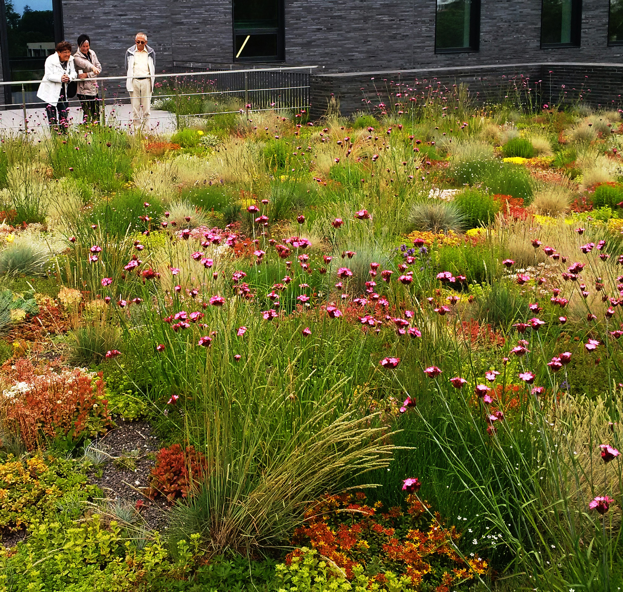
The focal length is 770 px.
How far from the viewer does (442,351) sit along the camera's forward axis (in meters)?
3.92

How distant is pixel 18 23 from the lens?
701 inches

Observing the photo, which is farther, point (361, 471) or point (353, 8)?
point (353, 8)

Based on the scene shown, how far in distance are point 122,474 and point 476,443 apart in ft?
5.86

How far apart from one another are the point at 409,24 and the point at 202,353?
19.8m

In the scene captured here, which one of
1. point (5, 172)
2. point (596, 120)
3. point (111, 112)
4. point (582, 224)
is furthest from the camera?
point (596, 120)

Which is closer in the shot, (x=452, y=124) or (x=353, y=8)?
(x=452, y=124)

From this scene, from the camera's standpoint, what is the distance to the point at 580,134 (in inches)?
519

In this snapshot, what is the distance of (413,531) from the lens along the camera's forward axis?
10.8 ft

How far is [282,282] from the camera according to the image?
546 cm

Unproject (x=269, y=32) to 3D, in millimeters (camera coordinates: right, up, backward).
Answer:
(-1146, 7174, -20953)

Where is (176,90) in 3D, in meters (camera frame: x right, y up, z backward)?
(-2.83, 4.31, -16.17)

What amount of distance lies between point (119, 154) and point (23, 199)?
2196 mm

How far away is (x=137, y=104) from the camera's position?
16.1 metres

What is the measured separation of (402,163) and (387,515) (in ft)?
18.3

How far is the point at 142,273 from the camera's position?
4570 mm

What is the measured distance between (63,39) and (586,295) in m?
17.5

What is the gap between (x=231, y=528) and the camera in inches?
128

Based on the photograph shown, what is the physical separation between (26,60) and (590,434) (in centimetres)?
1792

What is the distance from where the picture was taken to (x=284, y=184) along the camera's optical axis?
348 inches

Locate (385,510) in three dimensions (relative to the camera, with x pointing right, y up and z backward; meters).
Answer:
(0.35, -1.00, -3.60)

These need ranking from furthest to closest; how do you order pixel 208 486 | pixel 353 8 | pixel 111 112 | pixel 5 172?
pixel 353 8
pixel 111 112
pixel 5 172
pixel 208 486

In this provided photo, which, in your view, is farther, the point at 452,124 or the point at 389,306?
the point at 452,124
